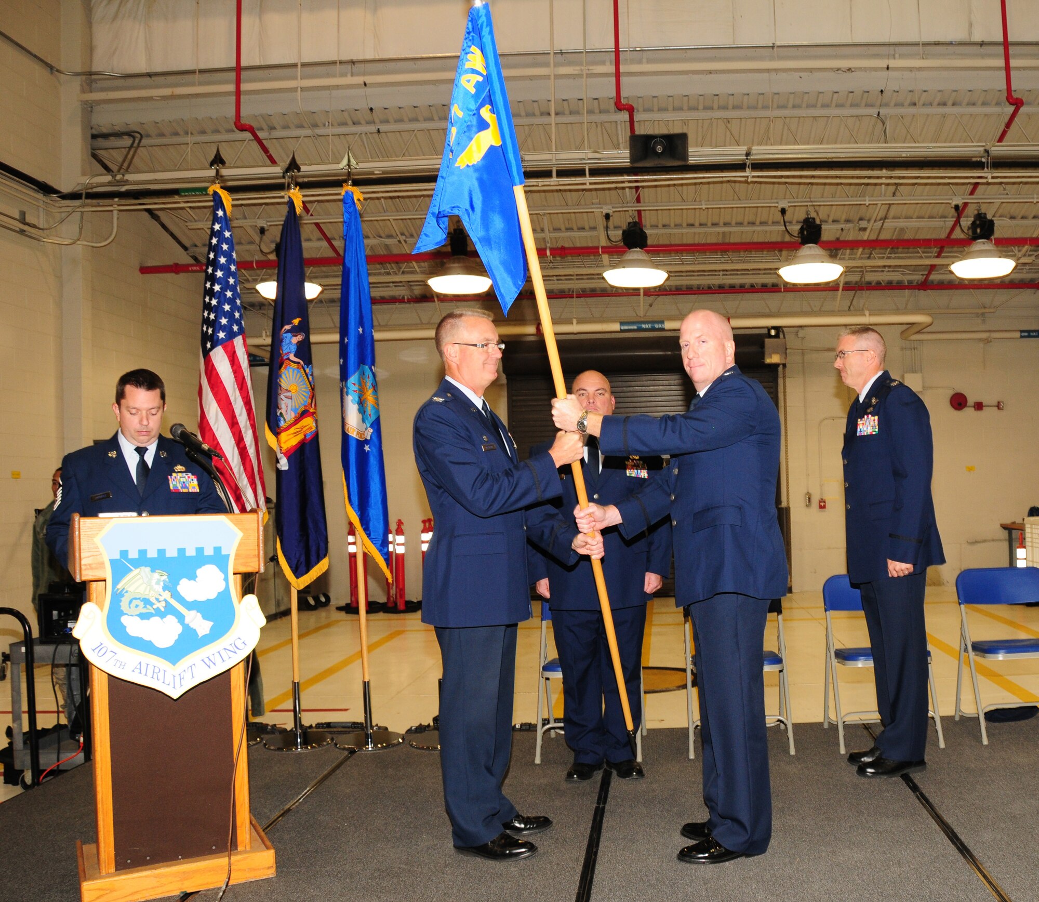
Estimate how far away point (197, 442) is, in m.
2.69
